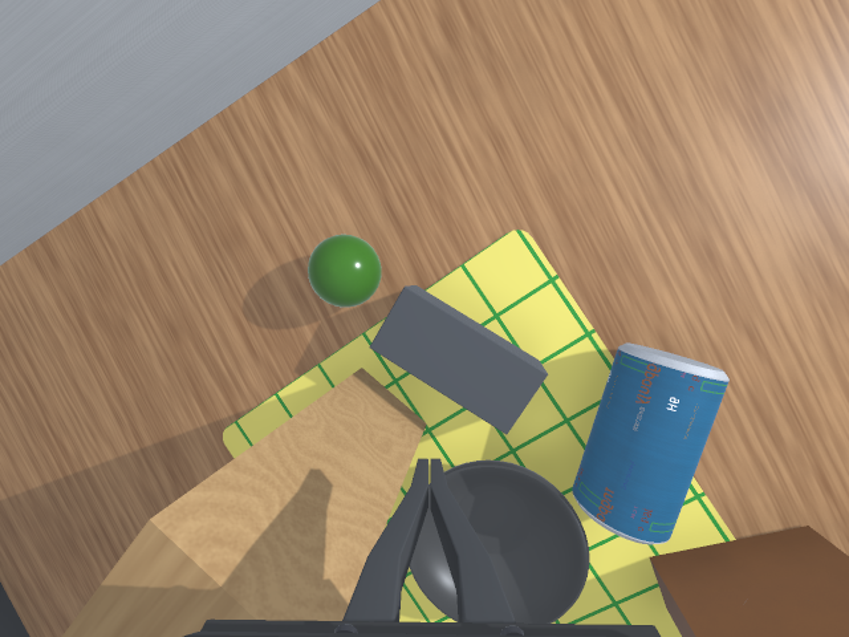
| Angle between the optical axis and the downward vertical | 11 degrees |
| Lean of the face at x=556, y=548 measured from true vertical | 53 degrees |
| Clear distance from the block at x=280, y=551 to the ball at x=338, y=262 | 55 mm |
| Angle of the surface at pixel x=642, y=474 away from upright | 74 degrees |
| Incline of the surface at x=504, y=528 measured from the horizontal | 0 degrees |
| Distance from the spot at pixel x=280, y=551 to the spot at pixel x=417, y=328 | 158 mm |
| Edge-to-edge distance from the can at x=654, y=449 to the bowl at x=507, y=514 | 5 mm |
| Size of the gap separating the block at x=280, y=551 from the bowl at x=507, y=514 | 27 mm |
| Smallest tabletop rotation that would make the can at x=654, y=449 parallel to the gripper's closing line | 76 degrees |
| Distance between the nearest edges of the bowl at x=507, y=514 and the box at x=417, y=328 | 27 mm |
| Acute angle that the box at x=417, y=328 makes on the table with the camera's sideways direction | 31 degrees |
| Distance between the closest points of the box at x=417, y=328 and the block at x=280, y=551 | 35 mm |
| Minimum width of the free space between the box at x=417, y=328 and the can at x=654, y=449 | 45 mm |
